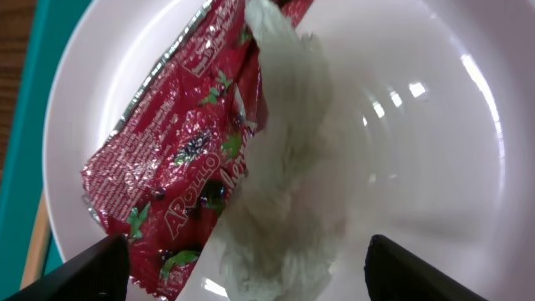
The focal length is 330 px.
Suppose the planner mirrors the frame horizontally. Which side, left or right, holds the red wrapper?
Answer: Right.
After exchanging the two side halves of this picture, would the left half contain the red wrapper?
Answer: No.
